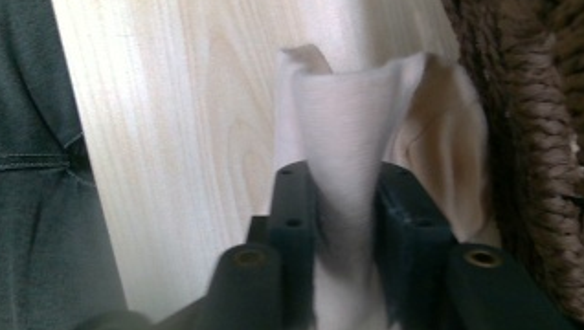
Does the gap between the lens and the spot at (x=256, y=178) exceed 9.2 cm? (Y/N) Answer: Y
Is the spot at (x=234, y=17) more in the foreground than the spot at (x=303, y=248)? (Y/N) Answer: N
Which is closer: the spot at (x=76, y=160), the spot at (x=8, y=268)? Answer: The spot at (x=8, y=268)
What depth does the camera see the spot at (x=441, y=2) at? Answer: 15.3 cm
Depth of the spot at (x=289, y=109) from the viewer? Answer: 15.7 cm
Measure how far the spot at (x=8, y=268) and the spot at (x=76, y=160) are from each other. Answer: 9.0 cm
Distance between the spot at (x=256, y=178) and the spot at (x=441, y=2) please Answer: 10.2 cm
